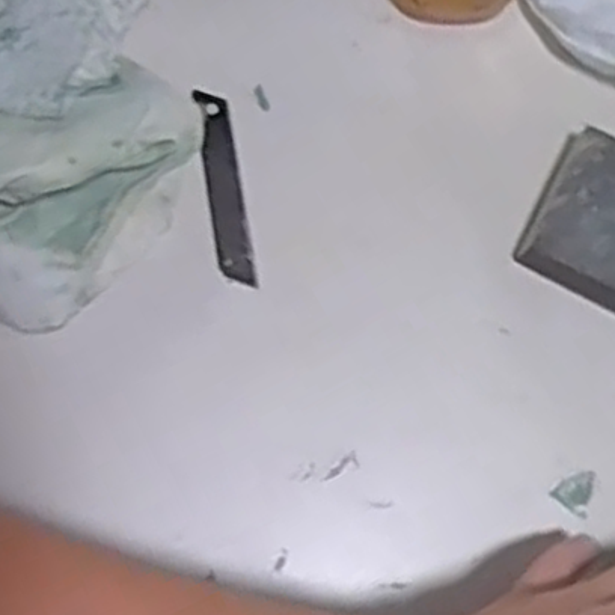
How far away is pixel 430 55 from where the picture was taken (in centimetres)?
52.6

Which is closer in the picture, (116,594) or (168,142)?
(116,594)

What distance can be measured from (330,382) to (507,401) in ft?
0.26

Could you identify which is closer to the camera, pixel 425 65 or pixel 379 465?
pixel 379 465

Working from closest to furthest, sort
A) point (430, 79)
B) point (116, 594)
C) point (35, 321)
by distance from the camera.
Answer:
point (116, 594) → point (35, 321) → point (430, 79)

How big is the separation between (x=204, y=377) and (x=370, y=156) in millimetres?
133

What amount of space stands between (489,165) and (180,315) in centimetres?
16.4

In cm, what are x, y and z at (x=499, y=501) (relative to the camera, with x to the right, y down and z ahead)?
(8.1, 8.2, 47.5)

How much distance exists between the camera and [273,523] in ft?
1.52

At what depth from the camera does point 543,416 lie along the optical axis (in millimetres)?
488

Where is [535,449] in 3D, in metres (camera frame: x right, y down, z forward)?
(0.099, 0.061, 0.482)

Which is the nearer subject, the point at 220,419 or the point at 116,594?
the point at 116,594

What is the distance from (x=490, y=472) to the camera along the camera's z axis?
1.570 ft

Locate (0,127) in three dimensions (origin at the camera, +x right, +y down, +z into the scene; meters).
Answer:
(-0.140, -0.082, 0.470)

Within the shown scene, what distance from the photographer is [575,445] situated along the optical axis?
1.588 feet

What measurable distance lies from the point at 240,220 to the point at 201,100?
6.6 centimetres

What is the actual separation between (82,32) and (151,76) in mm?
43

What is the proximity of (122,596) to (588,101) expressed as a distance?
1.073ft

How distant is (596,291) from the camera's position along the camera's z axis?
0.48 meters

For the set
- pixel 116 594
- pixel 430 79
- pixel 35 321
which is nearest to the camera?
pixel 116 594

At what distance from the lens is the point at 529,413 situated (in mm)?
488

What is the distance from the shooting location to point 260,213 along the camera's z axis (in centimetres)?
50.7

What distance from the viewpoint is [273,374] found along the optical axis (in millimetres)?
488
